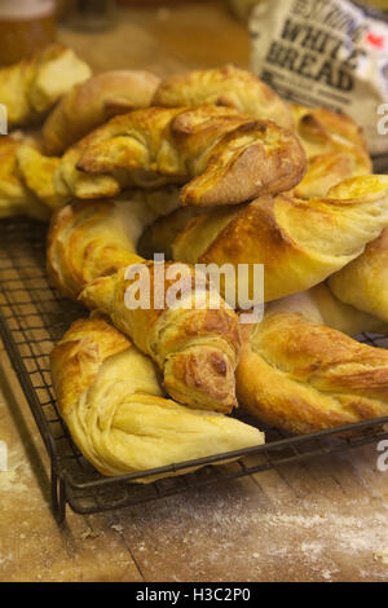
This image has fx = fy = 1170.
(1) Camera distance of the baked pastry at (183,155)?
Solution: 61.3 cm.
